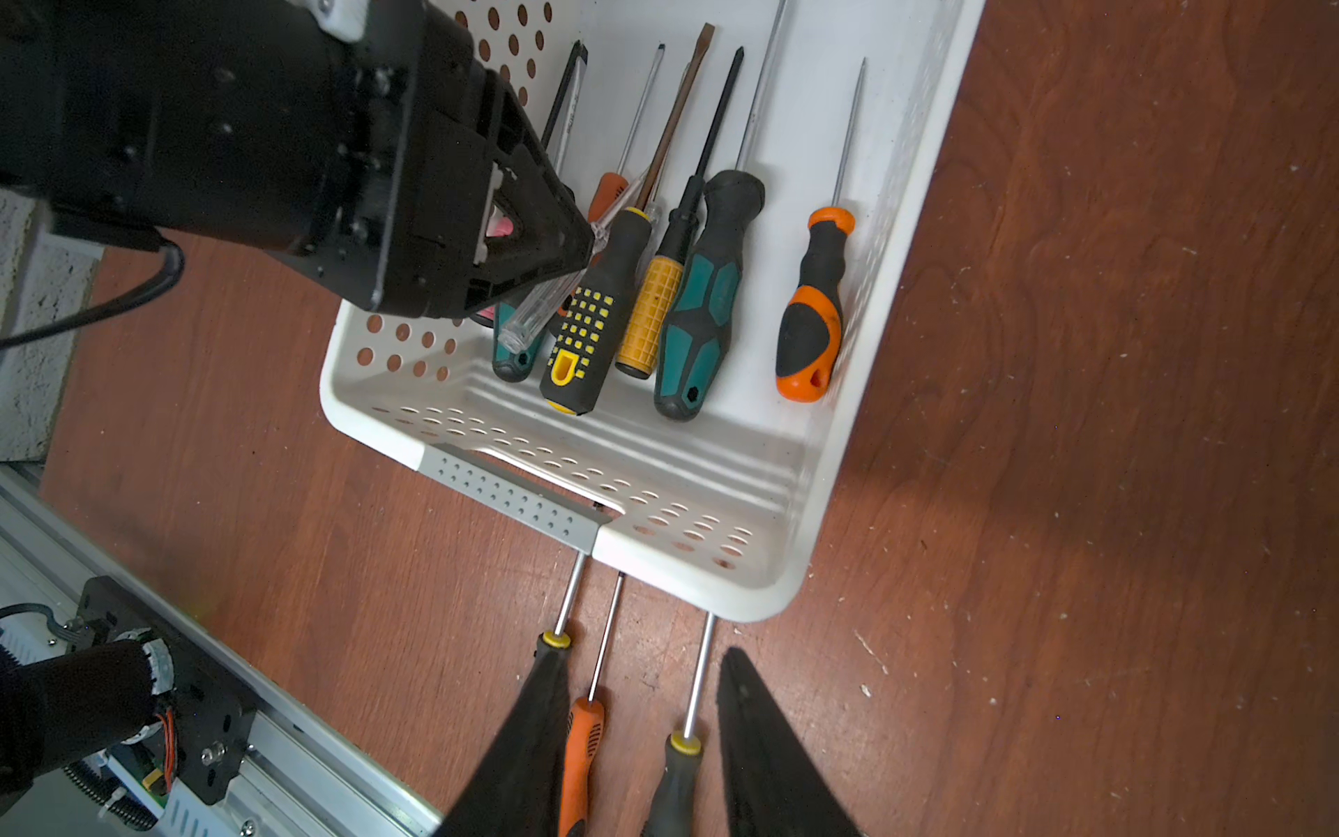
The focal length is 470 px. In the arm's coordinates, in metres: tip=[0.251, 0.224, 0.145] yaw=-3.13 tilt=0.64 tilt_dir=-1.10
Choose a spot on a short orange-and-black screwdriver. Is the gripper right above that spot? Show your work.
Short orange-and-black screwdriver: pixel (811, 321)
Where the gripper would land: (695, 599)
Error right in the image: about 0.039 m
Error up in the image: about 0.095 m
Image right, in the arm's axes = (cos(yaw), sin(yaw)) = (cos(-3.13), sin(-3.13)) = (-1.000, -0.012)
Image up, in the arm's axes = (-sin(yaw), cos(yaw)) = (0.012, -1.000)
Move = error right * image right + error up * image up = 0.039 * (-1.000, -0.012) + 0.095 * (0.012, -1.000) = (-0.038, -0.095) m
Goal = tip + move = (0.251, 0.224) + (-0.038, -0.095) = (0.213, 0.129) m
Length of the move = sqrt((-0.038)^2 + (-0.095)^2) = 0.102 m
Lined up (within 0.02 m)? 0.102 >= 0.02, so no
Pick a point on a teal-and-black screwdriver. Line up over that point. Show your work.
Teal-and-black screwdriver: pixel (694, 335)
Where the gripper would land: (695, 599)
Error right in the image: about -0.009 m
Error up in the image: about 0.091 m
Image right, in the arm's axes = (cos(yaw), sin(yaw)) = (cos(-3.13), sin(-3.13)) = (-1.000, -0.012)
Image up, in the arm's axes = (-sin(yaw), cos(yaw)) = (0.012, -1.000)
Move = error right * image right + error up * image up = -0.009 * (-1.000, -0.012) + 0.091 * (0.012, -1.000) = (0.010, -0.091) m
Goal = tip + move = (0.251, 0.224) + (0.010, -0.091) = (0.261, 0.133) m
Length of the move = sqrt(0.010^2 + (-0.091)^2) = 0.092 m
Lined up before the move (within 0.02 m)? 0.092 >= 0.02, so no
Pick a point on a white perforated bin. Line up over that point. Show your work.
White perforated bin: pixel (718, 486)
Where the gripper would land: (695, 599)
Error right in the image: about -0.006 m (measured in the arm's xy plane; from this camera angle, the point appears right of the landing spot)
Error up in the image: about 0.029 m
Image right, in the arm's axes = (cos(yaw), sin(yaw)) = (cos(-3.13), sin(-3.13)) = (-1.000, -0.012)
Image up, in the arm's axes = (-sin(yaw), cos(yaw)) = (0.012, -1.000)
Move = error right * image right + error up * image up = -0.006 * (-1.000, -0.012) + 0.029 * (0.012, -1.000) = (0.006, -0.029) m
Goal = tip + move = (0.251, 0.224) + (0.006, -0.029) = (0.257, 0.195) m
Length of the move = sqrt(0.006^2 + (-0.029)^2) = 0.030 m
Lined up before the move (within 0.02 m)? 0.030 >= 0.02, so no
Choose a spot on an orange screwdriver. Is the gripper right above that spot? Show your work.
Orange screwdriver: pixel (588, 710)
Where the gripper would land: (695, 599)
Error right in the image: about -0.069 m
Error up in the image: about -0.072 m
Image right, in the arm's axes = (cos(yaw), sin(yaw)) = (cos(-3.13), sin(-3.13)) = (-1.000, -0.012)
Image up, in the arm's axes = (-sin(yaw), cos(yaw)) = (0.012, -1.000)
Move = error right * image right + error up * image up = -0.069 * (-1.000, -0.012) + (-0.072) * (0.012, -1.000) = (0.068, 0.073) m
Goal = tip + move = (0.251, 0.224) + (0.068, 0.073) = (0.319, 0.297) m
Length of the move = sqrt(0.068^2 + 0.073^2) = 0.100 m
Lined up (within 0.02 m)? 0.100 >= 0.02, so no
